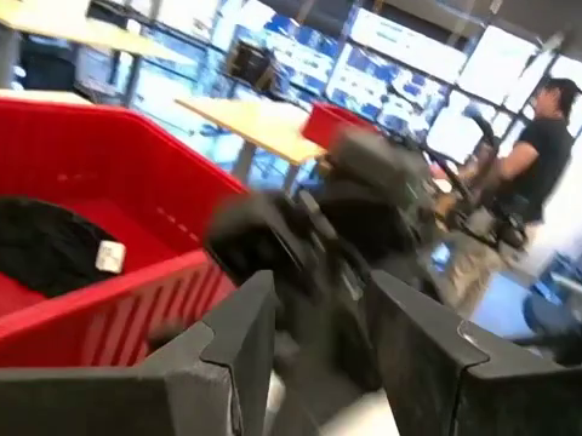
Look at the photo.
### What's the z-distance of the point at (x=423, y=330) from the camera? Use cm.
Looks like 7.0 centimeters.

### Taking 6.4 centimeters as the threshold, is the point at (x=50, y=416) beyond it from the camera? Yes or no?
No.

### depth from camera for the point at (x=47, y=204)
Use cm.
It's about 64.0 centimeters away.

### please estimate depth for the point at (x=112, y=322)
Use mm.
Estimated at 366 millimeters.

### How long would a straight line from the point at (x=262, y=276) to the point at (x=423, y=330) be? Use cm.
Approximately 4.4 centimeters.

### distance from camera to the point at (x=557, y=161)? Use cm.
I'd say 210.3 centimeters.

